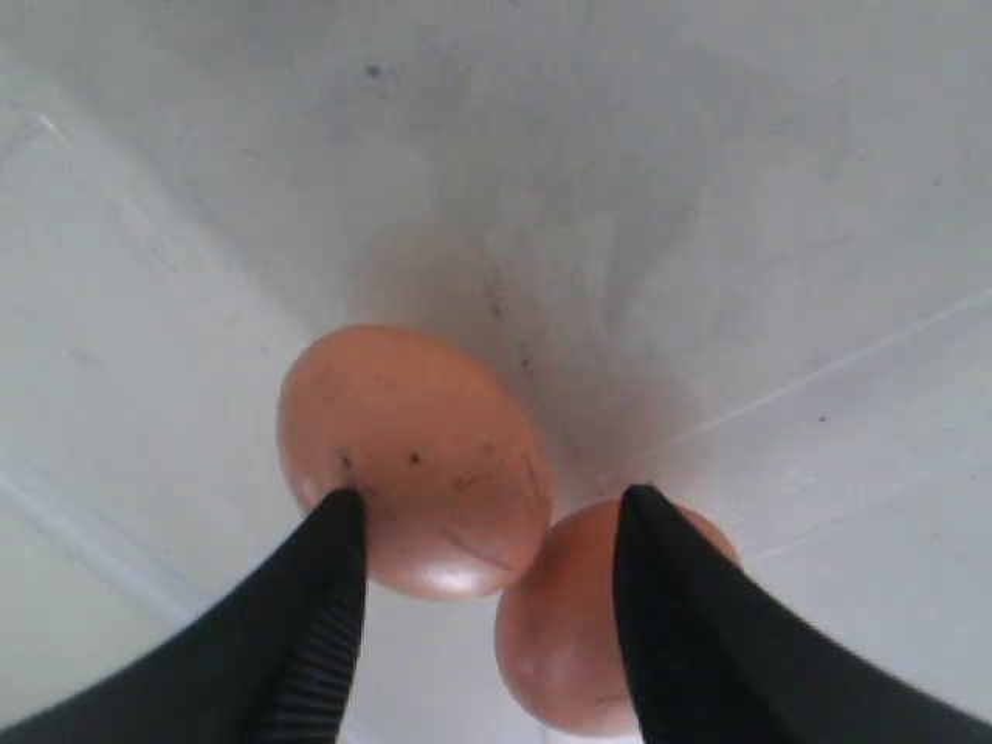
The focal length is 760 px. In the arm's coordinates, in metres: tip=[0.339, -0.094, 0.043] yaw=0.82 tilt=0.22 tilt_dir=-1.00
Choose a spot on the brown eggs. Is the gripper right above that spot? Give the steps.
Brown eggs: pixel (411, 458)
Where the gripper would land: (490, 542)
Offset right in the image: about -0.013 m
Offset up in the image: about 0.014 m
Image right, in the arm's axes = (cos(yaw), sin(yaw)) = (cos(0.82), sin(0.82)) = (0.682, 0.731)
Image up, in the arm's axes = (-sin(yaw), cos(yaw)) = (-0.731, 0.682)
Move = offset right * image right + offset up * image up = -0.013 * (0.682, 0.731) + 0.014 * (-0.731, 0.682) = (-0.019, 0.000) m
Target = tip + move = (0.339, -0.094) + (-0.019, 0.000) = (0.320, -0.094) m
Distance to move = sqrt((-0.019)^2 + 0.000^2) = 0.019 m
Lined up (within 0.02 m)? 0.019 < 0.02, so yes
